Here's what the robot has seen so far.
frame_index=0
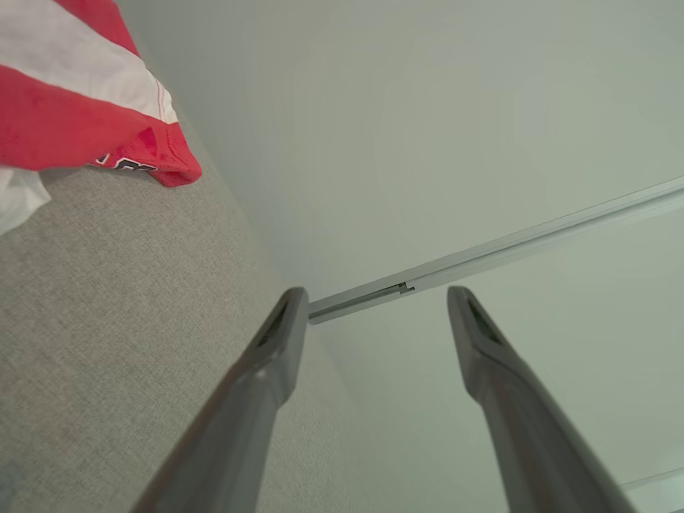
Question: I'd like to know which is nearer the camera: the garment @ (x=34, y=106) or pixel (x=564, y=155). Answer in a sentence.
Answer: Looking at the garment @ (x=34, y=106) and pixel (x=564, y=155), the camera sits closer to the garment @ (x=34, y=106).

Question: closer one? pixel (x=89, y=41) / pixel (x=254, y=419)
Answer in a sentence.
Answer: Between pixel (x=254, y=419) and pixel (x=89, y=41), the nearer to the camera turns out to be pixel (x=254, y=419).

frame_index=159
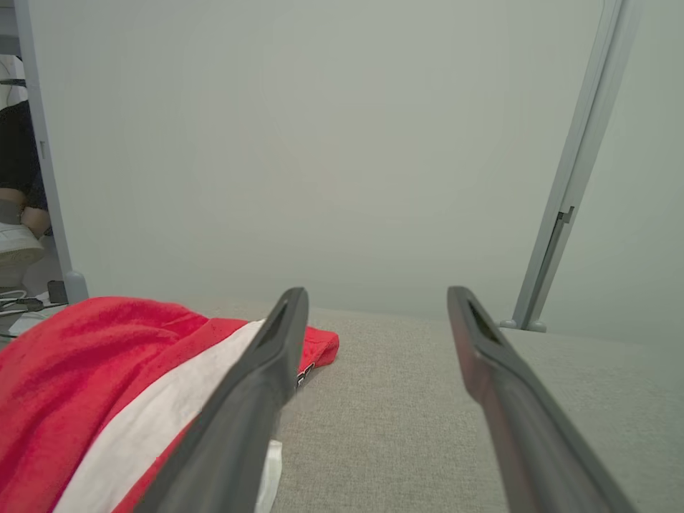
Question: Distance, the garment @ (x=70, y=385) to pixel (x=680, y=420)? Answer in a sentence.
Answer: From the garment @ (x=70, y=385) to pixel (x=680, y=420) it is 0.478 m.

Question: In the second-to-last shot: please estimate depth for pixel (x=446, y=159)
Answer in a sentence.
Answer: From the lens, pixel (x=446, y=159) is about 0.644 m away.

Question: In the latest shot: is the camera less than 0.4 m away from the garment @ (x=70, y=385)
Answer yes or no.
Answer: yes

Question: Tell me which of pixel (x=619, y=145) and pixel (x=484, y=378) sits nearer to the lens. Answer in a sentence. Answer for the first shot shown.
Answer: For pixel (x=619, y=145) versus pixel (x=484, y=378), closer to the camera is pixel (x=484, y=378).

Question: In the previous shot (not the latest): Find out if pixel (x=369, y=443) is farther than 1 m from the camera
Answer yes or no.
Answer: no

